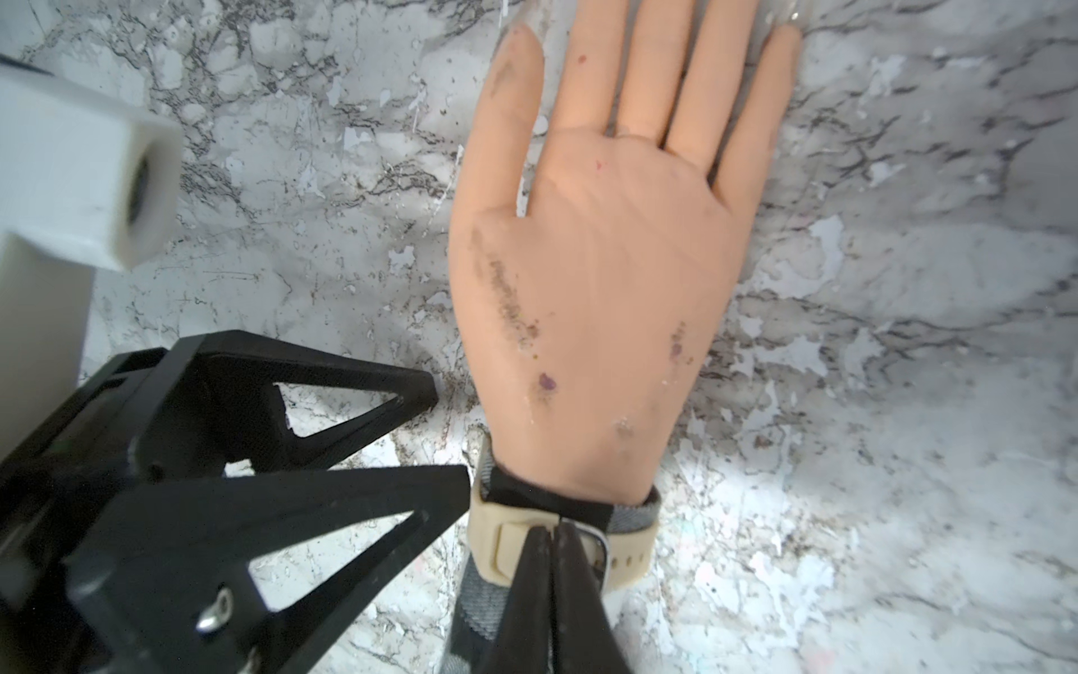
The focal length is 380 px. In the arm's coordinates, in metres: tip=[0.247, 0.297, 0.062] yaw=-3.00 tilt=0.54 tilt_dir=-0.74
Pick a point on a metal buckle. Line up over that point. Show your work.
Metal buckle: pixel (601, 534)
Where the gripper would land: (595, 465)
Error right in the picture: about 0.012 m
Error up in the picture: about 0.001 m
Picture right, in the arm's axes = (cos(yaw), sin(yaw)) = (cos(-3.00), sin(-3.00)) = (-0.990, -0.141)
Picture up, in the arm's axes = (-sin(yaw), cos(yaw)) = (0.141, -0.990)
Move = error right * picture right + error up * picture up = 0.012 * (-0.990, -0.141) + 0.001 * (0.141, -0.990) = (-0.012, -0.003) m
New position = tip + move = (0.247, 0.297) + (-0.012, -0.003) = (0.235, 0.294) m
Length of the move = sqrt((-0.012)^2 + (-0.003)^2) = 0.012 m
Lined up already (within 0.02 m)? 0.012 < 0.02, so yes
